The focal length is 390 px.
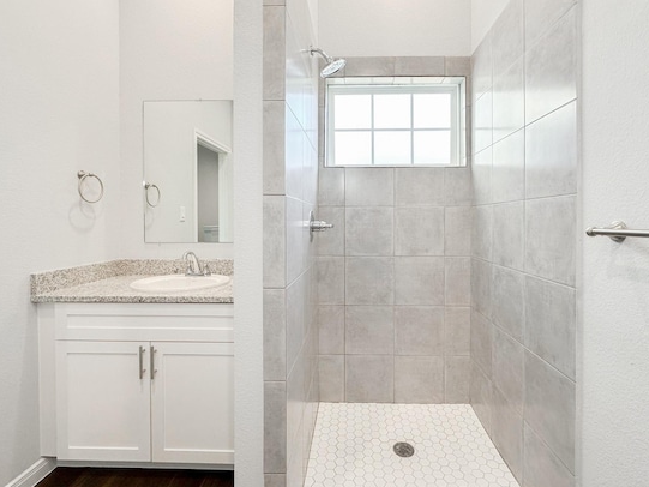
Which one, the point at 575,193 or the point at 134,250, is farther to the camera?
the point at 134,250

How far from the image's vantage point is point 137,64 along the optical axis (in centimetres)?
248

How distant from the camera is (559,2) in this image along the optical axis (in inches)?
50.7

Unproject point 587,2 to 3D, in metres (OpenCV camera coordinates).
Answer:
(0.81, -0.74, 1.16)

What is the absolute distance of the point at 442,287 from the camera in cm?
237

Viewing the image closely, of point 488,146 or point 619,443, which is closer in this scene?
point 619,443

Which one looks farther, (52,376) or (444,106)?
(444,106)

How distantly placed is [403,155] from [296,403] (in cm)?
171

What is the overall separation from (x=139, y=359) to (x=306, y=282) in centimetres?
83

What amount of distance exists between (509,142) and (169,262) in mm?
2024

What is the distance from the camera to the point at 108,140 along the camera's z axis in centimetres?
241

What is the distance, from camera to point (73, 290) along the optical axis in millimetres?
1982

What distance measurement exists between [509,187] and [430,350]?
1139mm

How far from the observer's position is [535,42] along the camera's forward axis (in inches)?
57.4

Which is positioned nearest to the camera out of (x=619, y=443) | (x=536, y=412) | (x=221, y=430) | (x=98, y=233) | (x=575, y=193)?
(x=619, y=443)

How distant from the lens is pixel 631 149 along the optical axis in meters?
0.97

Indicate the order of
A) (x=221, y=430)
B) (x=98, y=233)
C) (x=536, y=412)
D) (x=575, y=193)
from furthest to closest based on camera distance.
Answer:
(x=98, y=233) → (x=221, y=430) → (x=536, y=412) → (x=575, y=193)

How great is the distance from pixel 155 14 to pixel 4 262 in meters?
1.69

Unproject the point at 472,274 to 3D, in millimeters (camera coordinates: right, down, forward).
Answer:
(902, 186, 2318)

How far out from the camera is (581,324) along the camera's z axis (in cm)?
117

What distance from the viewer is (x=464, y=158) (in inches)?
94.0

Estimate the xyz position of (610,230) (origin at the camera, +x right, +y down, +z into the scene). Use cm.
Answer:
(72, -3, 94)

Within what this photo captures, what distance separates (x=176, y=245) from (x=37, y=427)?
1.11 metres
